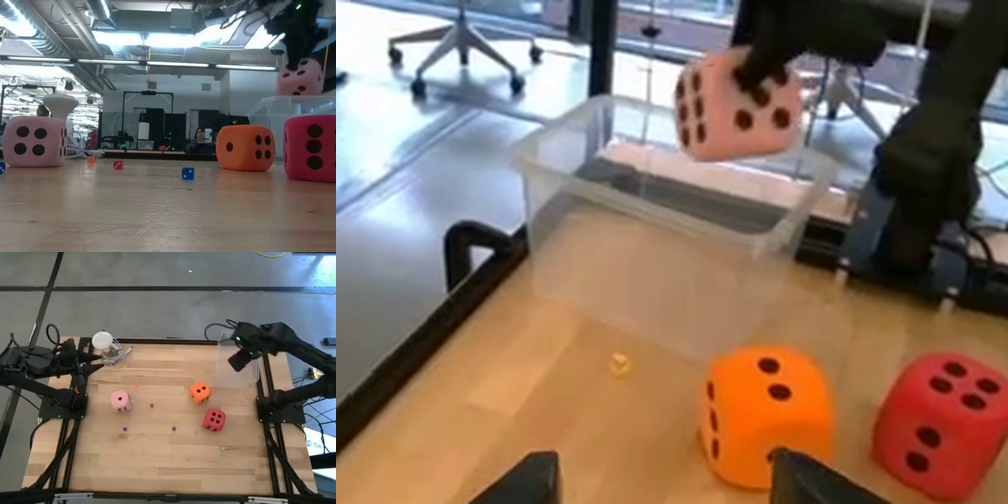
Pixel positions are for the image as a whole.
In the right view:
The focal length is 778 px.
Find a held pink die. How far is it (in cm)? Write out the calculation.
Pixel: (733, 106)
Opposite edges: (673, 105), (804, 105)
Span in the image = 804 - 673 = 131 px
Actual span ≈ 9.8 cm
Distance = focal length · actual span / span in the image = 778 · 9.8 / 131 = 58.2 cm
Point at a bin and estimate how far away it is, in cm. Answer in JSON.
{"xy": [652, 166], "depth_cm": 79.0}
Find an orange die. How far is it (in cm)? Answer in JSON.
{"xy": [769, 411], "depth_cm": 53.3}
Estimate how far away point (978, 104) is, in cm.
68.3
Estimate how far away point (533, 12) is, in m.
3.761
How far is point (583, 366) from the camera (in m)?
0.671
